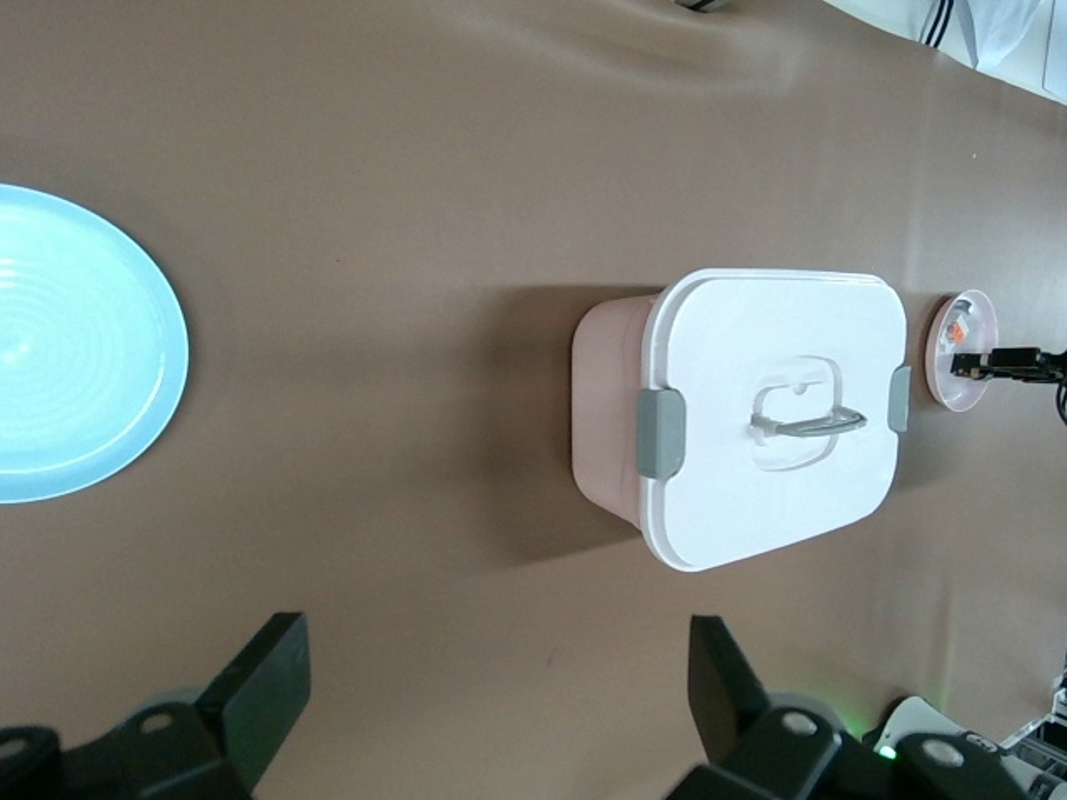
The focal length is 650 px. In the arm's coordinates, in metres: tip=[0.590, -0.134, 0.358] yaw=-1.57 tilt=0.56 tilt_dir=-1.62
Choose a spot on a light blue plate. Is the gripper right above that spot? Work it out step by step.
Light blue plate: at (94, 342)
Going straight down, the gripper lands at: (263, 449)
Error right in the picture ≈ -0.096 m
Error up in the picture ≈ 0.080 m
Picture right, in the arm's axes = (cos(yaw), sin(yaw)) = (cos(-1.57), sin(-1.57)) = (0.001, -1.000)
Picture up, in the arm's axes = (-sin(yaw), cos(yaw)) = (1.000, 0.001)
Move = error right · picture right + error up · picture up = -0.096 · (0.001, -1.000) + 0.080 · (1.000, 0.001) = (0.080, 0.096) m
New position = tip + move = (0.590, -0.134) + (0.080, 0.096) = (0.670, -0.038) m
Distance to move = √(0.080² + 0.096²) = 0.125 m
Lined up (within 0.02 m)? 0.125 ≥ 0.02, so no
